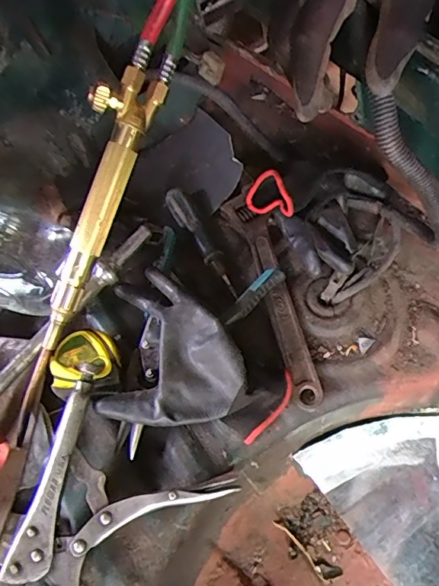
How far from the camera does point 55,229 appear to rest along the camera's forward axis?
1.596ft

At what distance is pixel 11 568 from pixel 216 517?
217 mm

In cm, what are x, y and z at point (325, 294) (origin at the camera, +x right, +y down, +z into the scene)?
(11.2, 0.1, 49.0)

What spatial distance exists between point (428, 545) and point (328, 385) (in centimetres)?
21.1

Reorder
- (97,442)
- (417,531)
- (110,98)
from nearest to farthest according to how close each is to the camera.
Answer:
(110,98) → (97,442) → (417,531)

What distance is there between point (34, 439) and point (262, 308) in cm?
25.7

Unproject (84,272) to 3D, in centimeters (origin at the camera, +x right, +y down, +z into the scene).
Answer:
(-12.5, -1.9, 42.6)

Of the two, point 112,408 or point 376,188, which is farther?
point 376,188

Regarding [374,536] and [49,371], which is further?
[374,536]

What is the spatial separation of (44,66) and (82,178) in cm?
12.7

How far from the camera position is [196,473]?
0.428 meters

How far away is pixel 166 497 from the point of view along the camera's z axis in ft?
1.341

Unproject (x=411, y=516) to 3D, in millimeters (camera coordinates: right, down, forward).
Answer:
(210, 243, 504)

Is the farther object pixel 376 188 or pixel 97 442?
pixel 376 188

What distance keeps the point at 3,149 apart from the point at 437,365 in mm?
514

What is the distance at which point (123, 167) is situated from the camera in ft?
1.357

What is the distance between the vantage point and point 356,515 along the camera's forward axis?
0.513m

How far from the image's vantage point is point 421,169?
0.317 m

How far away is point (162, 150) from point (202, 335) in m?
0.285

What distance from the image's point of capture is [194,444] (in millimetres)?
441

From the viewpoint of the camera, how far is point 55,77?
0.501m

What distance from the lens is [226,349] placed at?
41.8cm

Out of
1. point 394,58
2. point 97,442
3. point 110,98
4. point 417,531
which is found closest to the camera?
point 394,58
